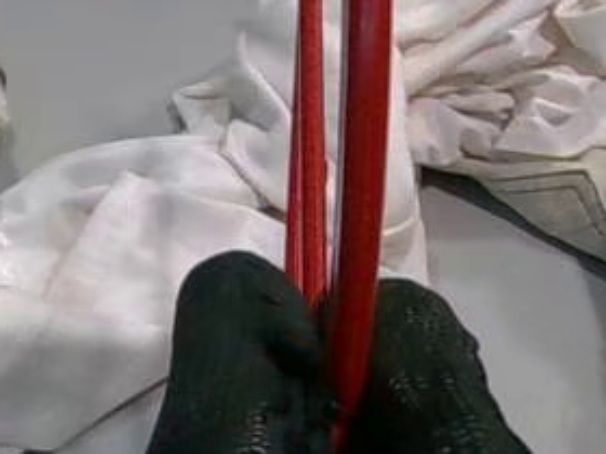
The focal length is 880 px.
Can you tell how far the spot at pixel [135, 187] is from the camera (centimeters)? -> 28.2
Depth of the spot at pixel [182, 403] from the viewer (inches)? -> 2.7
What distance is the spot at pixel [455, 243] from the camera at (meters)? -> 0.370
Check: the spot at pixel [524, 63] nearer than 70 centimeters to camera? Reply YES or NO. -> YES
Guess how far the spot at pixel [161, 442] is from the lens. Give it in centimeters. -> 6.6
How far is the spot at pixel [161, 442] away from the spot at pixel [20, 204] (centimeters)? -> 26.4
